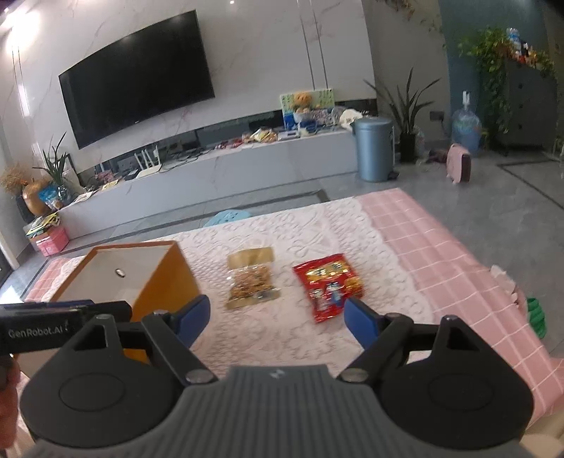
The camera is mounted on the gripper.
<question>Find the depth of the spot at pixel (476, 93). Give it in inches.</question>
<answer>The spot at pixel (476, 93) sits about 63.3 inches away.</answer>
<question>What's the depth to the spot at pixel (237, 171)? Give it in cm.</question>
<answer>It's about 170.8 centimetres away.</answer>
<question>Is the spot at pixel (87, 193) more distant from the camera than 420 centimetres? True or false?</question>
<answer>False</answer>
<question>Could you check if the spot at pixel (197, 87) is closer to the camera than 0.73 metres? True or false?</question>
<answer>False</answer>
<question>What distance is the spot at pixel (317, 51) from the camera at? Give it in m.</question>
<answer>About 1.511 metres from the camera.</answer>
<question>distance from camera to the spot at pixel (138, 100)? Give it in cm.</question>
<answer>It's roughly 148.2 centimetres from the lens.</answer>
